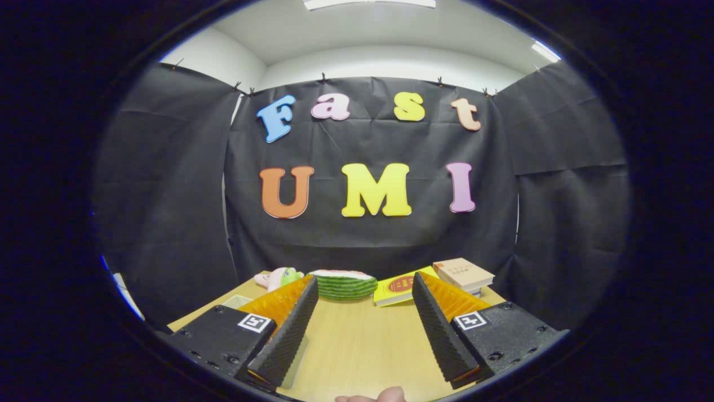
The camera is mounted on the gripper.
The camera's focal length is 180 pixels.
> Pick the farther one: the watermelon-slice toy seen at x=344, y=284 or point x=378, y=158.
point x=378, y=158
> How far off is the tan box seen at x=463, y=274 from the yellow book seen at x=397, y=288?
11.1 inches
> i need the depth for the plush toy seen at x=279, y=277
24.8 inches
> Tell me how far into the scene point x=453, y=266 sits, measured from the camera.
27.0 inches
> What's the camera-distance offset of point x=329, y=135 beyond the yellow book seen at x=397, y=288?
12.8 inches
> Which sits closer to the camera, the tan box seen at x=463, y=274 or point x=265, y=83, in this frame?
the tan box seen at x=463, y=274
